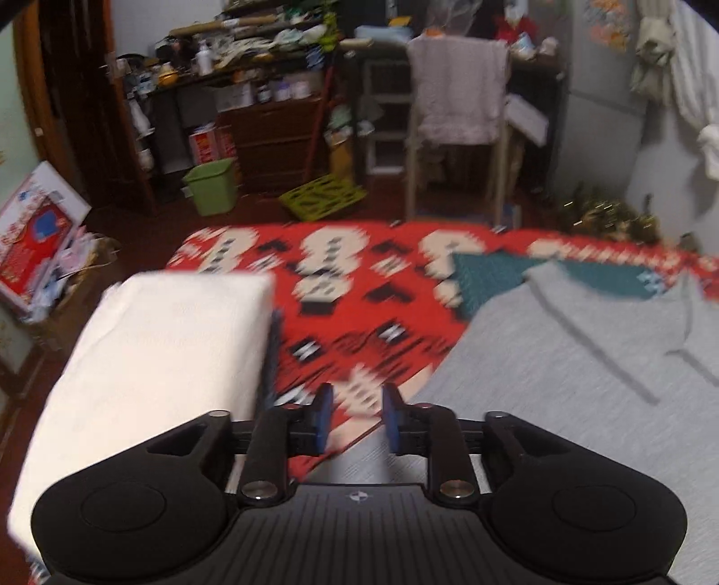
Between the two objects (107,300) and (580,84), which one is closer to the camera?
(107,300)

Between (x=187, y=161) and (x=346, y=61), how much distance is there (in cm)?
137.2

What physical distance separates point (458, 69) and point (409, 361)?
102.4 cm

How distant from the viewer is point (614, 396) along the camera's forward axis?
20.2cm

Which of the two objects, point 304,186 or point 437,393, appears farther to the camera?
point 304,186

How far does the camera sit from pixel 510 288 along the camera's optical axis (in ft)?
0.999

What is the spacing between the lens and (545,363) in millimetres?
231

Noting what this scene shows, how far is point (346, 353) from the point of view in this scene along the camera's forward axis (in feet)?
0.844

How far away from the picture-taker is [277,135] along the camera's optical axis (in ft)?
4.844

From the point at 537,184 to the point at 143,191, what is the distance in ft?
7.260

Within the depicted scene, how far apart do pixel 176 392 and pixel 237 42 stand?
1864 mm

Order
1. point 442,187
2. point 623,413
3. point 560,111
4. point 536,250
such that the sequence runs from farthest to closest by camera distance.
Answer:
point 442,187
point 560,111
point 536,250
point 623,413

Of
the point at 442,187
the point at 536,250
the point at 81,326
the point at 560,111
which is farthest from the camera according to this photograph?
the point at 442,187

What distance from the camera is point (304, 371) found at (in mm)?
246

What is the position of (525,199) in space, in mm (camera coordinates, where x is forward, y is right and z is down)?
(1536, 868, -592)

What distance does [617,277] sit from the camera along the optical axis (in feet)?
1.019

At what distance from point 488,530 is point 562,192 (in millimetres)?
1796

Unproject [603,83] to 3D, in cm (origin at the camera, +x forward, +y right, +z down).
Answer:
(96.0, 113.4, -106.4)

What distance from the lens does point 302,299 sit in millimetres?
304

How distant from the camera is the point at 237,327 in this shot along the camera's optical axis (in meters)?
0.183

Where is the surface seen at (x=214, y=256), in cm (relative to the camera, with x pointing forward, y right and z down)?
(36.6, -17.3, -6.6)

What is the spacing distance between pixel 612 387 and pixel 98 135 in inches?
105.31
